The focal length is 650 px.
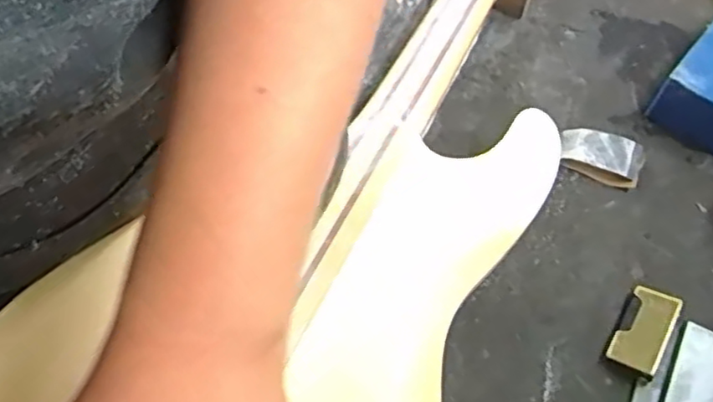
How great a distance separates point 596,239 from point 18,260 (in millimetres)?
426

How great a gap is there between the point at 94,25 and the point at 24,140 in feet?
0.139

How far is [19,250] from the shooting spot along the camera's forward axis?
0.342m

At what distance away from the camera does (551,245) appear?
533 millimetres

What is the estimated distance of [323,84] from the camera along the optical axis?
0.244 metres

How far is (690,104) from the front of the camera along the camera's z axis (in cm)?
56.9

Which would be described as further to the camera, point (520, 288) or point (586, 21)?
point (586, 21)

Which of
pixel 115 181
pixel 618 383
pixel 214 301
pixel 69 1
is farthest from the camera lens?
pixel 618 383

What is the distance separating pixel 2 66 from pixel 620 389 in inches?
17.70

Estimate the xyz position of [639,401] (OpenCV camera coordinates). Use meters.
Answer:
(0.203, 0.144, 0.463)

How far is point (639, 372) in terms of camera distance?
18.41 inches

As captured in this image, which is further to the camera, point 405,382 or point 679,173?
point 679,173

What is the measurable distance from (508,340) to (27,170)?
36.8cm

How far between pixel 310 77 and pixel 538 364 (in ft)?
1.088

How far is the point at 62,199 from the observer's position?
33.1 cm

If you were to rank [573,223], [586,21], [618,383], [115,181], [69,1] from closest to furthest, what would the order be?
1. [69,1]
2. [115,181]
3. [618,383]
4. [573,223]
5. [586,21]

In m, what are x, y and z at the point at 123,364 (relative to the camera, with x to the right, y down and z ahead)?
(-0.082, 0.057, 0.227)

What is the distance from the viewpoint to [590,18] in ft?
2.251

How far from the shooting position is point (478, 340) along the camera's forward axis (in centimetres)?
48.7

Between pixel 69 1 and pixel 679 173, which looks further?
pixel 679 173

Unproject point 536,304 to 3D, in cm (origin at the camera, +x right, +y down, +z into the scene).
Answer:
(14.0, 8.1, 50.5)

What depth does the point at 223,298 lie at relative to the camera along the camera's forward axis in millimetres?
228

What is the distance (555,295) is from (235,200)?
1.165 feet
